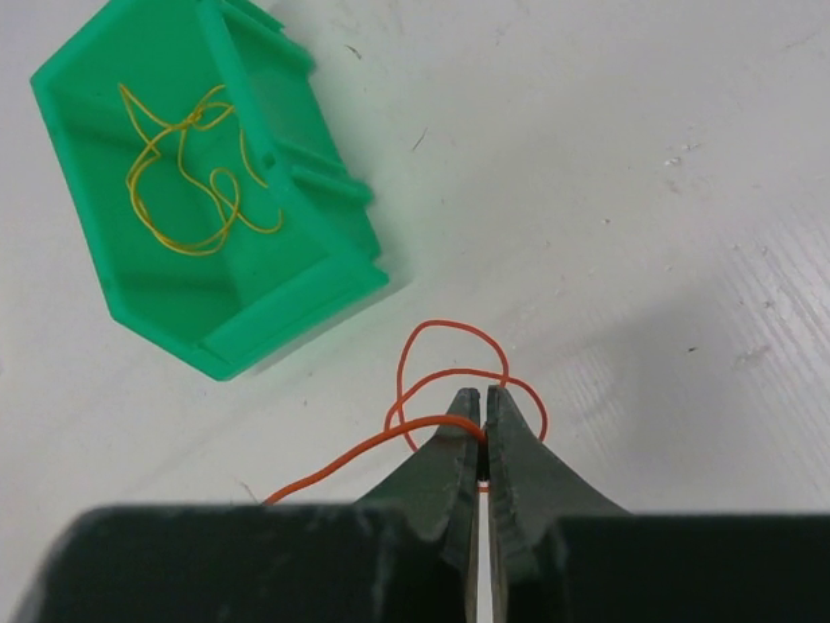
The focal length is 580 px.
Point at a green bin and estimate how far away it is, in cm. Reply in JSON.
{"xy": [221, 306], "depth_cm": 32.9}
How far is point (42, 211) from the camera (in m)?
0.424
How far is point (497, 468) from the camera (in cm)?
9.0
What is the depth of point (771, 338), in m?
0.248
